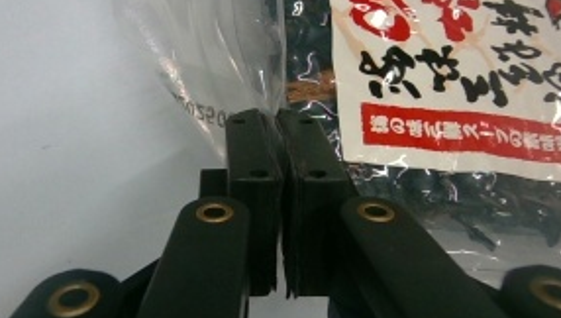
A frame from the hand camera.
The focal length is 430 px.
Question: Quick one: depth of the point at [179, 240]?
[1] 0.066 m [2] 0.302 m [3] 0.142 m
Answer: 1

Question: Depth reading at the point at [552, 87]?
[1] 0.142 m [2] 0.333 m [3] 0.093 m [4] 0.218 m
Answer: 1

Question: Depth reading at the point at [8, 101]?
[1] 0.665 m [2] 0.206 m [3] 0.115 m [4] 0.370 m
Answer: 3

Question: Quick one: depth of the point at [179, 105]?
[1] 0.030 m [2] 0.071 m [3] 0.046 m [4] 0.109 m
Answer: 4

Question: Need depth of the point at [375, 77] from the camera.
[1] 0.026 m [2] 0.058 m [3] 0.127 m [4] 0.278 m
Answer: 3

Question: From this vantage point, how far off is the point at [475, 138]?
[1] 0.127 m [2] 0.068 m
Answer: 1

Question: I want to know how far the point at [179, 105] is from the point at [375, 77].
[1] 0.057 m [2] 0.031 m [3] 0.107 m
Answer: 1

